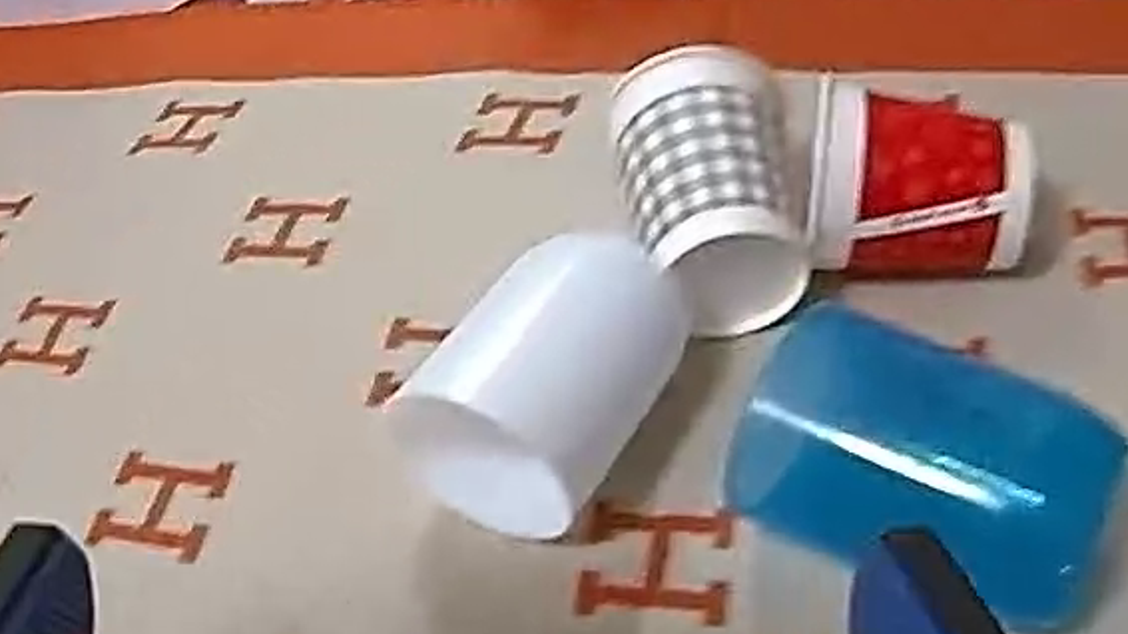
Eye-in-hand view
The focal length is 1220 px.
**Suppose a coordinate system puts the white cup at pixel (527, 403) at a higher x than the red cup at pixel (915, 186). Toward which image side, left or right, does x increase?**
left

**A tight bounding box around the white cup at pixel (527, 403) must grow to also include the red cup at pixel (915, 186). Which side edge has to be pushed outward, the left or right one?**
right

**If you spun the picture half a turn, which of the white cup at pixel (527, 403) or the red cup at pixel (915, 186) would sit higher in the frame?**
the white cup

